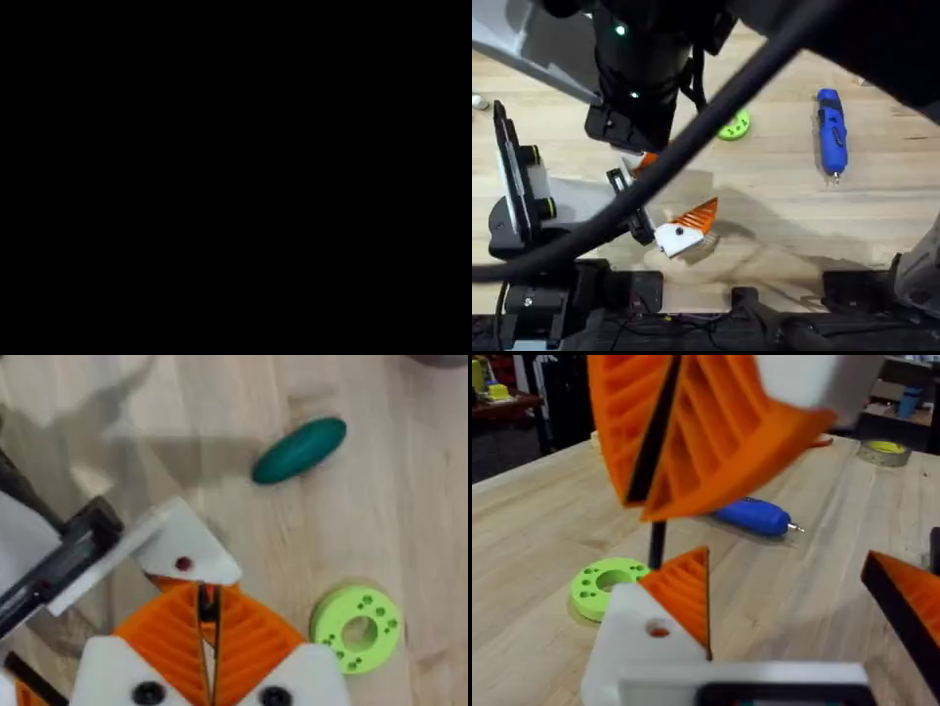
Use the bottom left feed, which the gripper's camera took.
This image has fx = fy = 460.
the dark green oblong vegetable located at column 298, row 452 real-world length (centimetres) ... 9.0
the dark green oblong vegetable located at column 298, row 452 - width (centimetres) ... 3.5
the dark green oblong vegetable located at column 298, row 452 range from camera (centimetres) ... 38.7
